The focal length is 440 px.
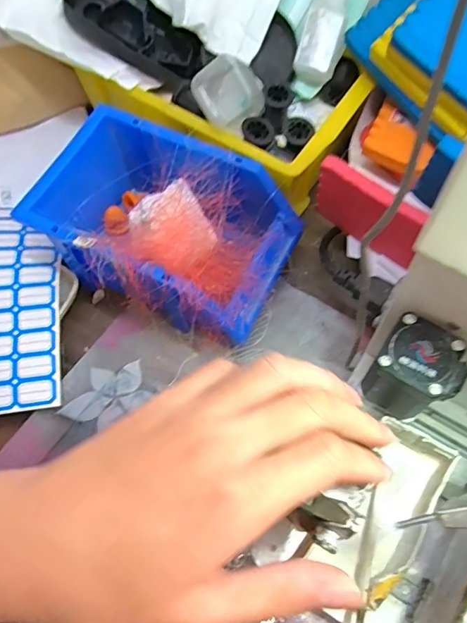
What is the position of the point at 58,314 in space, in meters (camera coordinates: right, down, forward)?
(-0.133, 0.007, 0.366)

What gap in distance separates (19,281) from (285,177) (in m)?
0.225

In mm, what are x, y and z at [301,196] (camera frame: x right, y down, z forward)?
(66, -102, 426)

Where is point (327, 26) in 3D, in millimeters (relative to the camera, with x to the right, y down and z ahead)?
(82, -229, 399)

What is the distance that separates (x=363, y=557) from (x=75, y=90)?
0.477 meters

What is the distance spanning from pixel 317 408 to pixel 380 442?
43 millimetres

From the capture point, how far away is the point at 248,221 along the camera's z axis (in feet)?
1.169

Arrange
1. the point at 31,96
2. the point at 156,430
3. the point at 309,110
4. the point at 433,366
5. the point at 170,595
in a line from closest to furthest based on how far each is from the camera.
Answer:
1. the point at 170,595
2. the point at 156,430
3. the point at 433,366
4. the point at 309,110
5. the point at 31,96

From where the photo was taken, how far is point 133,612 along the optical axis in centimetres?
14.0

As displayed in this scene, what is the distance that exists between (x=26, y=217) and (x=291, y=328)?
215 millimetres

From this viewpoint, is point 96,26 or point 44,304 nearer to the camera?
point 44,304

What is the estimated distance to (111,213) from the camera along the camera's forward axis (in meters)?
0.416

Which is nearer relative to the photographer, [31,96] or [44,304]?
[44,304]

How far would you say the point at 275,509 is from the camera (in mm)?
144

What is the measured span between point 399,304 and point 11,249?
0.314 meters

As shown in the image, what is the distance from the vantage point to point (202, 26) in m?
0.426

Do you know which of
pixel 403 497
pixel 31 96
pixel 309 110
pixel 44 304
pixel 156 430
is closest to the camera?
pixel 156 430

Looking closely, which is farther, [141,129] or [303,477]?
[141,129]

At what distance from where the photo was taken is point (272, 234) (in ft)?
1.192

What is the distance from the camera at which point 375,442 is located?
18.4 cm

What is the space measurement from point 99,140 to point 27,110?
0.151m

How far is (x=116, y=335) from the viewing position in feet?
1.247

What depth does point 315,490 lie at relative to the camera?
150 millimetres
